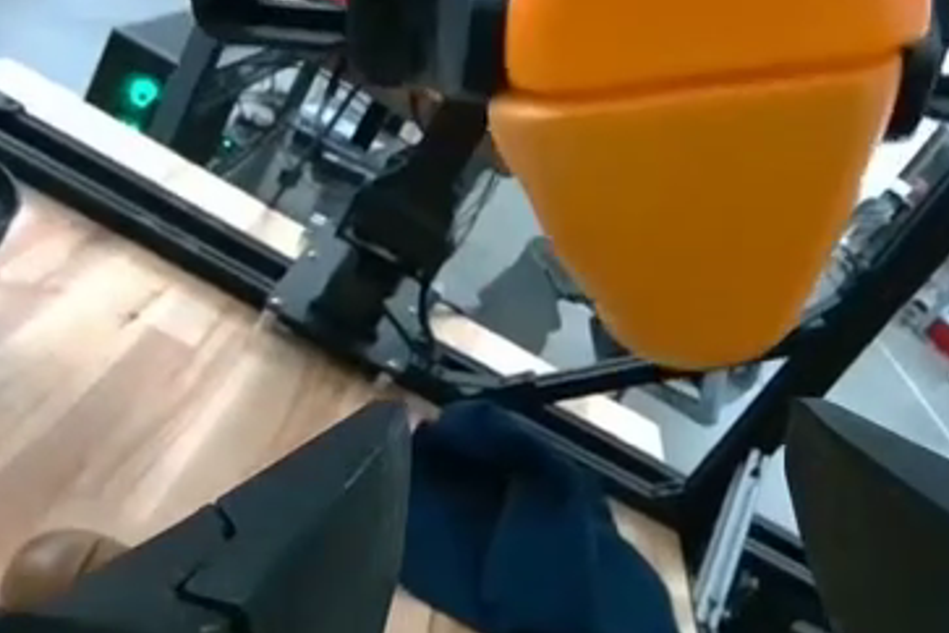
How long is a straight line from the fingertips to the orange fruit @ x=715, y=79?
0.047m.
